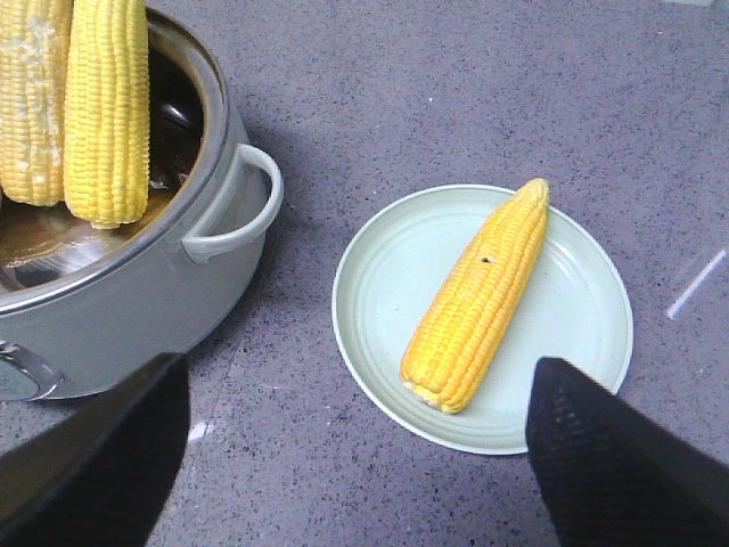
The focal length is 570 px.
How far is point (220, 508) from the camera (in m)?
0.340
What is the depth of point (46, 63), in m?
0.347
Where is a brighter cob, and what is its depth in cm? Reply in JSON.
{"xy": [453, 344], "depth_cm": 33.8}
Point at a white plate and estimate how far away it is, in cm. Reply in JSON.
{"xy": [573, 316], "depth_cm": 39.1}
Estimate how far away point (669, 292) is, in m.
0.412
